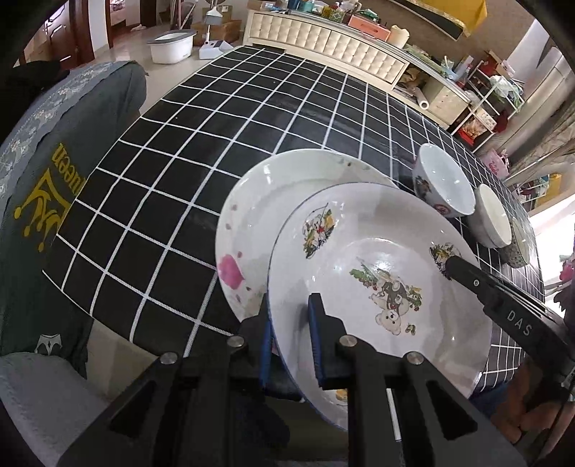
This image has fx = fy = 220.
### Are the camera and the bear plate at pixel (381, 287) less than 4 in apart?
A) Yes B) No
B

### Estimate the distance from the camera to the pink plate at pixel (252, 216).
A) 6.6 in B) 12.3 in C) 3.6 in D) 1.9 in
A

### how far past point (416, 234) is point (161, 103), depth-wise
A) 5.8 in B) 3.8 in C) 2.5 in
C

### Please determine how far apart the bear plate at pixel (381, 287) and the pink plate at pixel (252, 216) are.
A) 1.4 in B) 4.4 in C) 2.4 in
B

